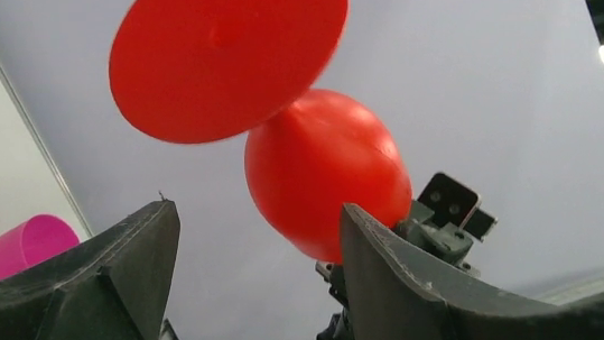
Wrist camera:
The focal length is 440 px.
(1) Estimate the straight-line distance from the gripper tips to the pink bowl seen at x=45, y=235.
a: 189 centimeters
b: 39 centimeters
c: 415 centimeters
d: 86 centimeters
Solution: b
